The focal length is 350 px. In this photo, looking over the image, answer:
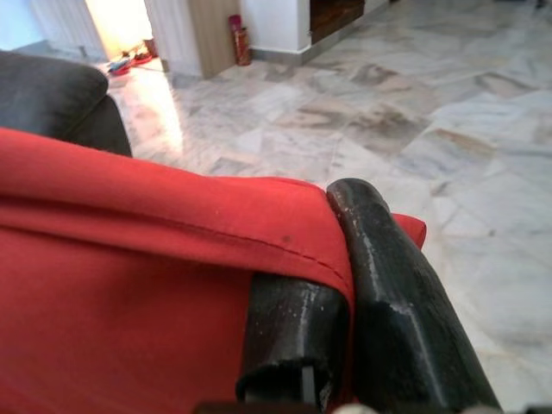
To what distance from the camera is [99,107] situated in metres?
0.94

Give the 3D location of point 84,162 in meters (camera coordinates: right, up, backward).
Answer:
(-0.036, 0.007, -0.066)

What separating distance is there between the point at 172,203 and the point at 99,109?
3.343 ft

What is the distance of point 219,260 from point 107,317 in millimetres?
33

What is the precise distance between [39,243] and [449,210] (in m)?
1.23

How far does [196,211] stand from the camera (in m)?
0.06

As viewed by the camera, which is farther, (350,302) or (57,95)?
(57,95)

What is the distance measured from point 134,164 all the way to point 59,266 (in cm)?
2.9

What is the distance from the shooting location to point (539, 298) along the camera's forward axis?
0.89m

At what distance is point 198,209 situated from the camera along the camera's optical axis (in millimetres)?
64

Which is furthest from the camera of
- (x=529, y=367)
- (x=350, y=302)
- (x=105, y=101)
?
(x=105, y=101)

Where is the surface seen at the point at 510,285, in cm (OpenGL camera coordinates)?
(61.4, -22.2, -91.4)

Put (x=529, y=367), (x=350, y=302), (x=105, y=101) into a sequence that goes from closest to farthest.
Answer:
(x=350, y=302), (x=529, y=367), (x=105, y=101)

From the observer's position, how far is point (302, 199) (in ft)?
0.23

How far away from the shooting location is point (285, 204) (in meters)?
0.07

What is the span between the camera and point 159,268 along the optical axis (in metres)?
0.07

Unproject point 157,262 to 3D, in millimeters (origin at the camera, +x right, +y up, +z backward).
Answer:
(-24, -12, -71)

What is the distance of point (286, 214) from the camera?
0.07 meters

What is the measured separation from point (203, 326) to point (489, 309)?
3.285 feet

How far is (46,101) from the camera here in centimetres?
85.4

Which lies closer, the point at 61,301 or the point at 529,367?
the point at 61,301

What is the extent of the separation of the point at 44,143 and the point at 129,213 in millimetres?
22

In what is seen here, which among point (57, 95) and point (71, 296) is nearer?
point (71, 296)
